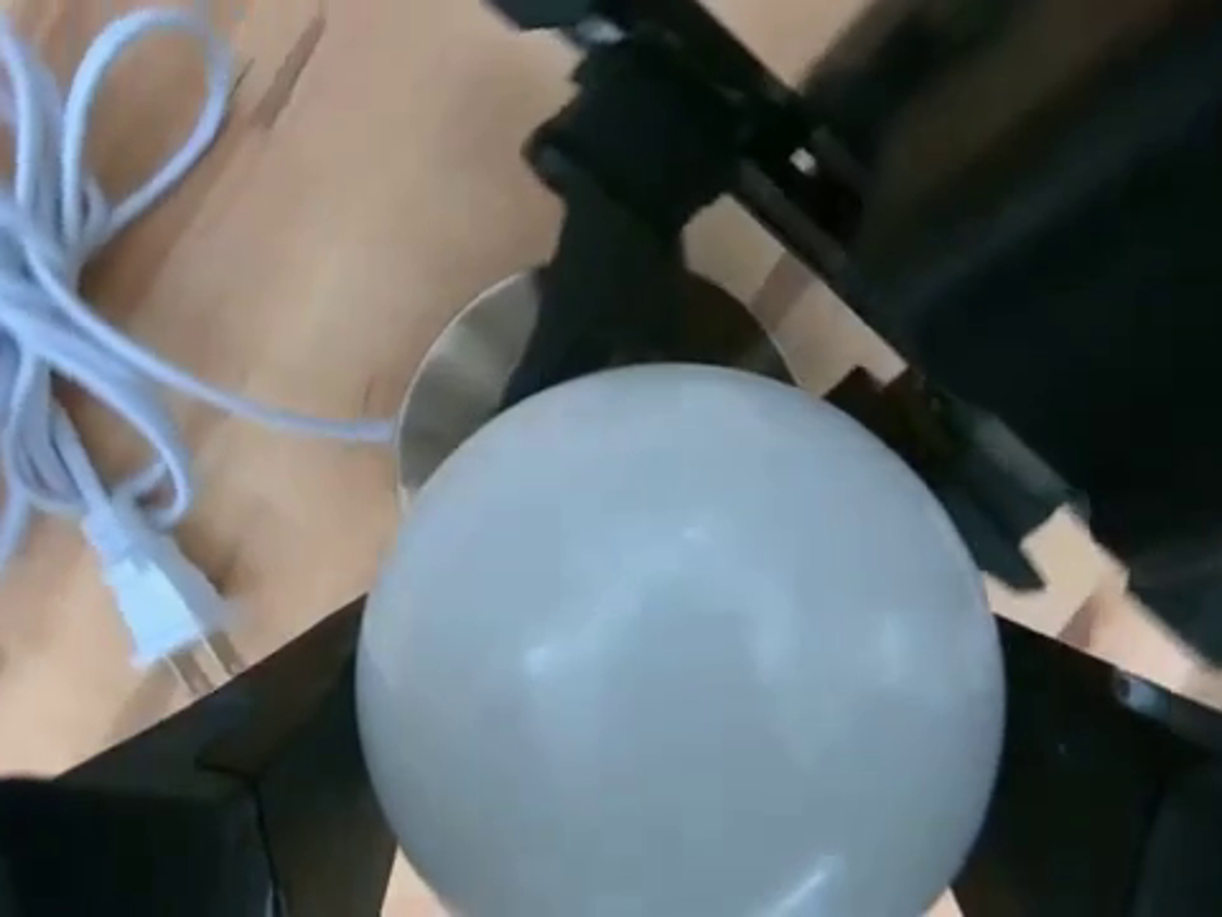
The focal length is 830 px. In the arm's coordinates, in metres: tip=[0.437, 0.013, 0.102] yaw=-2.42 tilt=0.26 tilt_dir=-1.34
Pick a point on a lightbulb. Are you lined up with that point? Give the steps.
Lightbulb: pixel (681, 653)
Where the gripper would land: (646, 604)
Gap right in the image: about -0.007 m (as if seen from straight overhead; perspective puts the point's pixel right of the landing spot)
Gap up in the image: about 0.009 m (as if seen from straight overhead; perspective puts the point's pixel below the landing spot)
Image right, in the arm's axes = (cos(yaw), sin(yaw)) = (cos(-2.42), sin(-2.42)) = (-0.751, -0.661)
Image up, in the arm's axes = (-sin(yaw), cos(yaw)) = (0.661, -0.751)
Move = gap right * image right + gap up * image up = -0.007 * (-0.751, -0.661) + 0.009 * (0.661, -0.751) = (0.011, -0.002) m
New position = tip + move = (0.437, 0.013) + (0.011, -0.002) = (0.448, 0.011) m
Distance to move = sqrt(0.011^2 + (-0.002)^2) = 0.011 m
Lined up (within 0.02 m)? 0.011 < 0.02, so yes
